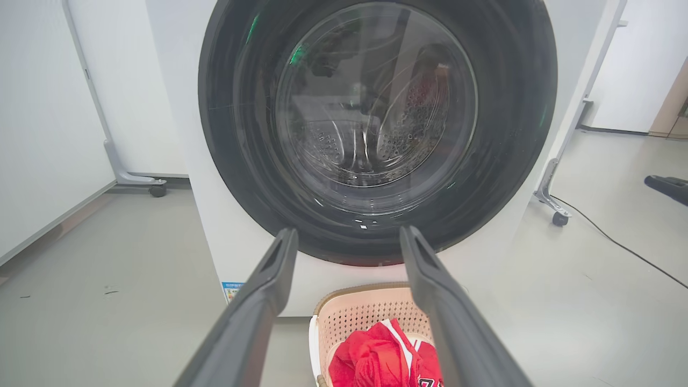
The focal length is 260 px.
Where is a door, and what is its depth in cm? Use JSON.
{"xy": [242, 134], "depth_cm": 35.0}
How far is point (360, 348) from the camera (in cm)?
42.8
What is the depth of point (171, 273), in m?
0.664
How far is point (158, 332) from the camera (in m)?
0.524
